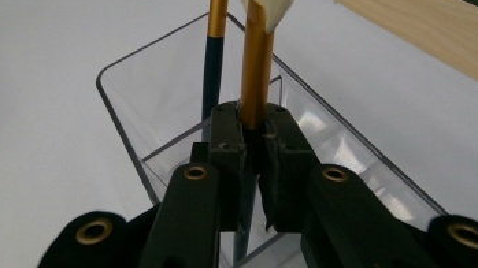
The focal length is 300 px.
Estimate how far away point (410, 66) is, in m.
0.220
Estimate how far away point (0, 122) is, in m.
0.253
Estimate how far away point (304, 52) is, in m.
0.242
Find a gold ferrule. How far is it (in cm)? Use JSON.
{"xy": [259, 40], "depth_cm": 8.4}
